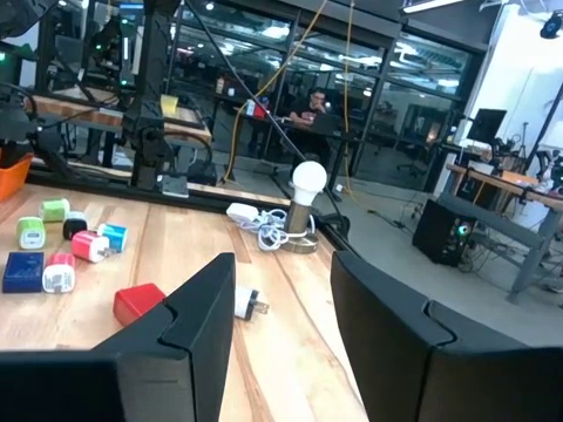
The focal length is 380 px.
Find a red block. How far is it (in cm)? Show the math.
Location: (136, 299)
Edge pixels: (113, 314), (155, 285)
Apparent span = sqrt((155 - 113)^2 + (314 - 285)^2) = 51 px
Actual span: about 4.9 cm
Depth = focal length * actual span / apparent span = 380 * 4.9 / 51 = 36.5 cm
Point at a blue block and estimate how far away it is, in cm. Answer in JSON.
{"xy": [25, 267], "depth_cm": 40.5}
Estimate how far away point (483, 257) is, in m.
3.244
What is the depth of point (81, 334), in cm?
35.8
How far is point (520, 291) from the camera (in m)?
2.669
